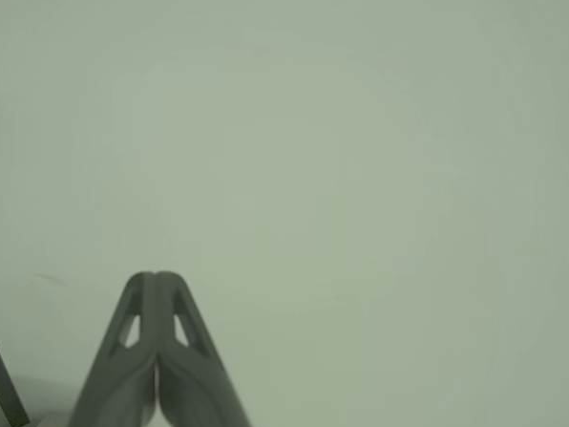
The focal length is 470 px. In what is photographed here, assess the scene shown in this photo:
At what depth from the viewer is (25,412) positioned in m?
0.797

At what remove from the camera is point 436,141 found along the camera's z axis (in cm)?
58.6

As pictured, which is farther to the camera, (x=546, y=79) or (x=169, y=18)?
(x=546, y=79)

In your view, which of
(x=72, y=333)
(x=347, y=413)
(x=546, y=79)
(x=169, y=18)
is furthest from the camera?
(x=347, y=413)

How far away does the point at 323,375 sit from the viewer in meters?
0.772

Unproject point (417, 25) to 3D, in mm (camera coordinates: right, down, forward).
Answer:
(130, -188, 520)

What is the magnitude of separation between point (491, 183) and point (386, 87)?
0.175 metres

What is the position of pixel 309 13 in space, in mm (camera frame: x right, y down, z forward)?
(25, -204, 507)

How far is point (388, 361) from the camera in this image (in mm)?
761

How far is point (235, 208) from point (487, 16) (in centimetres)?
33.0

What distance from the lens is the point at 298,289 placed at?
2.246 ft

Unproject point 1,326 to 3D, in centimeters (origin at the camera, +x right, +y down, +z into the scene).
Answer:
(-45.5, 18.7, 69.0)

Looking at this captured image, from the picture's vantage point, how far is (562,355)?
76.4 centimetres

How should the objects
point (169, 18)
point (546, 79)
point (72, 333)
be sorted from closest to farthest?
point (169, 18)
point (546, 79)
point (72, 333)

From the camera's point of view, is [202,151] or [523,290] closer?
[202,151]

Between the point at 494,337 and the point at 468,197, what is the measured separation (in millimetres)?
236

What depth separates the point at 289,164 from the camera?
23.23 inches

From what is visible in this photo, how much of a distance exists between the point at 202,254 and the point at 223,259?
3.0 cm

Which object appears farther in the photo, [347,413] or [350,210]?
[347,413]

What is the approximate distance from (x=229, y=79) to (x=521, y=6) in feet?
0.947

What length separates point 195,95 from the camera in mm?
535

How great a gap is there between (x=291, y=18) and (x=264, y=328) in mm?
428

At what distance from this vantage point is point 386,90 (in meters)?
0.552
